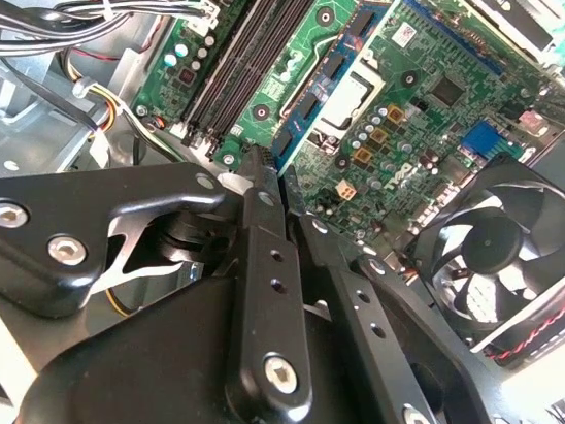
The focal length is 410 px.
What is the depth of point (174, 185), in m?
0.106
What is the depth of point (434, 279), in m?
0.265
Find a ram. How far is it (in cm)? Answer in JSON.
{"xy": [285, 154], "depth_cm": 15.7}
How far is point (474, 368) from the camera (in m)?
0.091
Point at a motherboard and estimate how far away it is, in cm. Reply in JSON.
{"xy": [403, 111], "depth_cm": 28.8}
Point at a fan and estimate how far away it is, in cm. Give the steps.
Location: (496, 256)
Endpoints: (440, 306), (557, 189)
Apparent size = √((557 − 440)² + (306 − 189)²) = 165 px
Real size ≈ 9.1 cm
Depth = focal length × real size ÷ apparent size = 410 × 9.1 ÷ 165 = 22.6 cm
